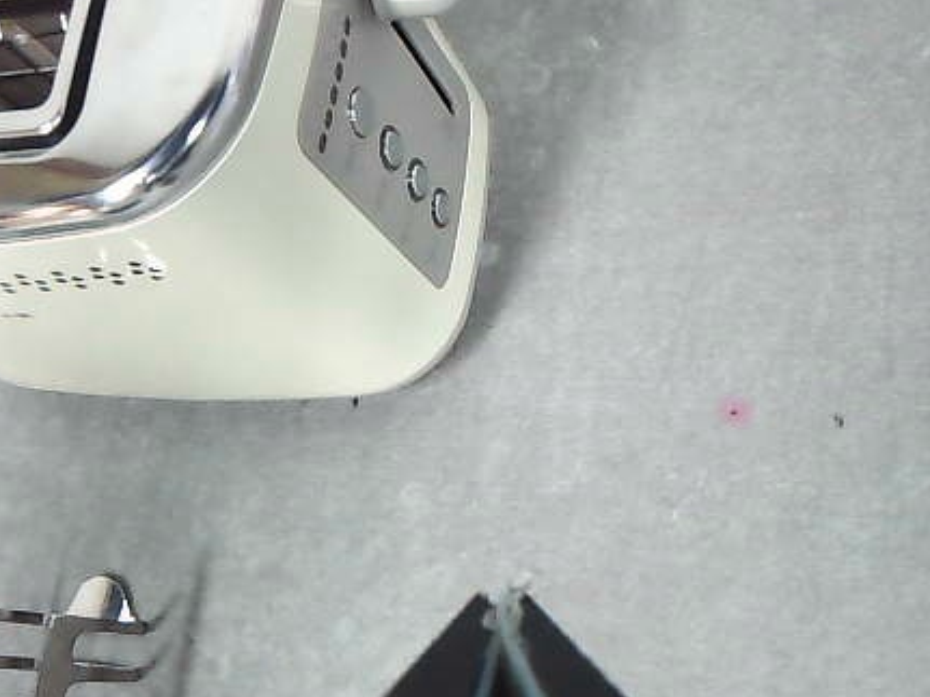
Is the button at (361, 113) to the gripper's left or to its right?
left
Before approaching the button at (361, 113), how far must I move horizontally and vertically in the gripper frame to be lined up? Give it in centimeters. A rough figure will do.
5 left, 5 up
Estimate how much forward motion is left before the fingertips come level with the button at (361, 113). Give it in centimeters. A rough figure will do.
19
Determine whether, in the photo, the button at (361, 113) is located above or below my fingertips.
above
